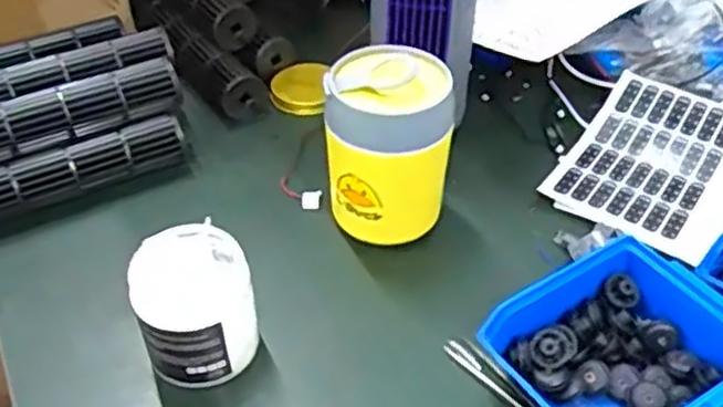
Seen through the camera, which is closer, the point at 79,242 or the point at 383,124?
the point at 383,124

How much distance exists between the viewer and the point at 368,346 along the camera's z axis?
52.7 cm

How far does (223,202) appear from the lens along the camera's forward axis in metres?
0.637

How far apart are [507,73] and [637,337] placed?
352 millimetres

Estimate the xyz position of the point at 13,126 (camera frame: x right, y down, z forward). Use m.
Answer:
(-0.277, -0.061, 0.604)

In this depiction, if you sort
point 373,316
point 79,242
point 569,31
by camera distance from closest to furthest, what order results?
point 373,316 < point 79,242 < point 569,31

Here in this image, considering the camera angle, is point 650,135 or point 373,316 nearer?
point 373,316

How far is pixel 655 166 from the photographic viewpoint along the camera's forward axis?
0.661 metres

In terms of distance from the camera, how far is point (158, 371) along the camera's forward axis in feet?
1.650

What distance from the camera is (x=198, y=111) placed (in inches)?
27.71

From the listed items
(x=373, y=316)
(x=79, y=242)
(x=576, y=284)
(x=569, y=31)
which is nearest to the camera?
(x=576, y=284)

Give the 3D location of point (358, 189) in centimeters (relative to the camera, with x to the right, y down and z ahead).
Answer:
(-0.2, -1.0, 55.8)

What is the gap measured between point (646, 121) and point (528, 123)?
0.346 ft

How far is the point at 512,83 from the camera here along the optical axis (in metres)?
0.764

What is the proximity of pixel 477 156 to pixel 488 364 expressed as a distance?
0.748ft

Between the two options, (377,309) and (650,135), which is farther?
(650,135)

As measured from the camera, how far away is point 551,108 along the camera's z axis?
72.6 cm

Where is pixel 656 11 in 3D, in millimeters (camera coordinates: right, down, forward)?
(262, -171, 675)

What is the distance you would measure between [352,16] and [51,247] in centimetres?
45.3

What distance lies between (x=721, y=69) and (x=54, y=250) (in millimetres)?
611

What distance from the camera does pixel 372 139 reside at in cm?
52.9

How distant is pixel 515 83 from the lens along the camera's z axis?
763 mm

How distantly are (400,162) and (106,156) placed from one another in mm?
264
